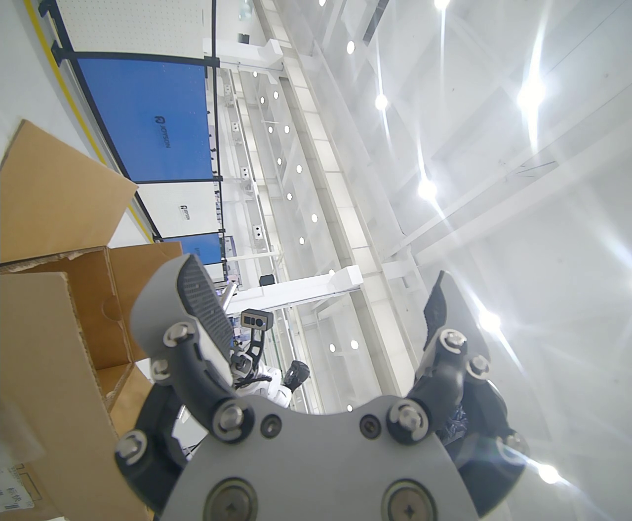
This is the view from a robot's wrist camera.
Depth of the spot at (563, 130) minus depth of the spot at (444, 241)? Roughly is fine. about -2.6 m
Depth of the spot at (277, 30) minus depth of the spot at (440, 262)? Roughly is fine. about 3.4 m
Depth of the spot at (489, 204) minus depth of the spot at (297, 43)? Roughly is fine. about -4.6 m
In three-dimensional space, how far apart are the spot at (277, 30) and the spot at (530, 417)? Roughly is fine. about 15.9 m
